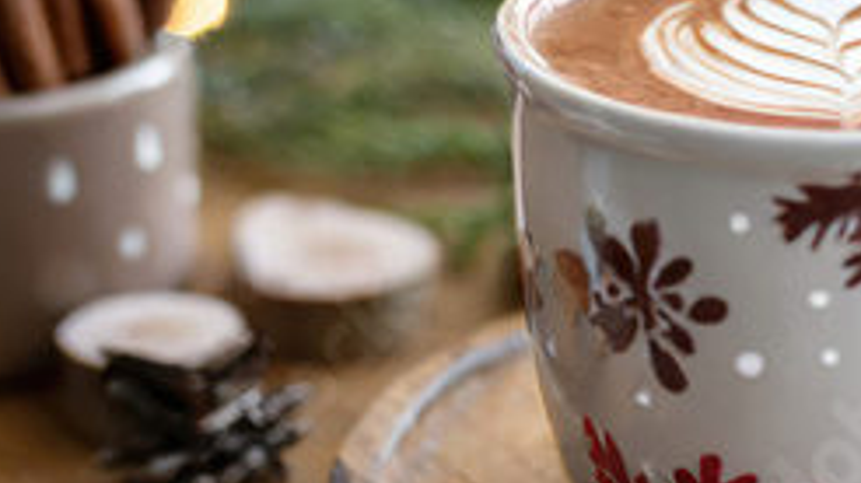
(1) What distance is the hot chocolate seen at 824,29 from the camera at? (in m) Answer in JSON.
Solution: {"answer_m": 0.434}
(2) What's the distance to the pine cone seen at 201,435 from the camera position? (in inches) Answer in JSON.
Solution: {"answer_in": 18.9}
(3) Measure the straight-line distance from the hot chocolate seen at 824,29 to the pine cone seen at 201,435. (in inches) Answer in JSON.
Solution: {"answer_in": 5.1}
